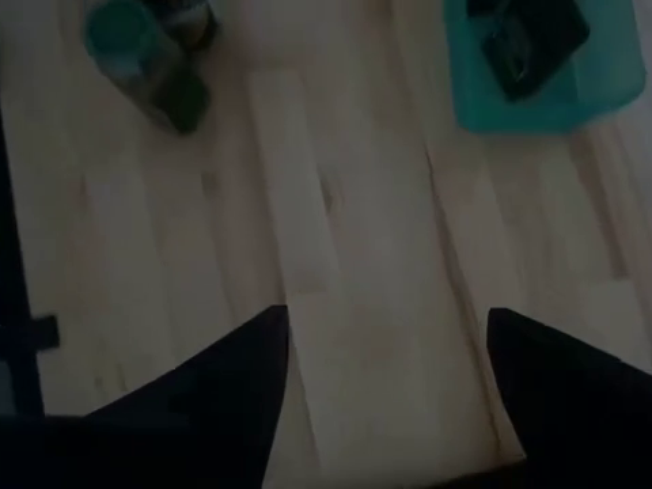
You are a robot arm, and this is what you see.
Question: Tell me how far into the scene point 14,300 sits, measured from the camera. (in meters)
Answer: ~0.362 m

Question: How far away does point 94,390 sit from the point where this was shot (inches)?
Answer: ~13.8 in

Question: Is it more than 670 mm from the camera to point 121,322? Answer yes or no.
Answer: No

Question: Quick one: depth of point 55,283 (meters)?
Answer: ~0.362 m

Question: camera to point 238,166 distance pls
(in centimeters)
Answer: ~36.8 cm

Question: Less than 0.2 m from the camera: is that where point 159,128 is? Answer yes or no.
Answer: No

